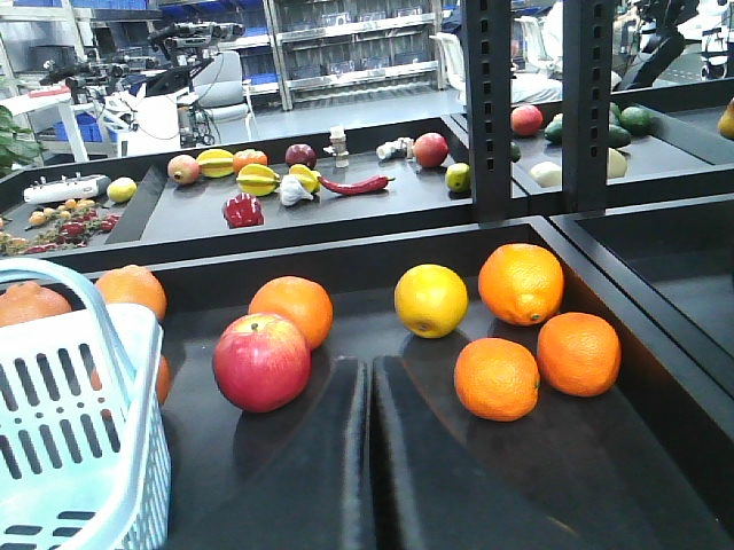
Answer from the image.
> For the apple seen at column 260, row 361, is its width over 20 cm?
No.
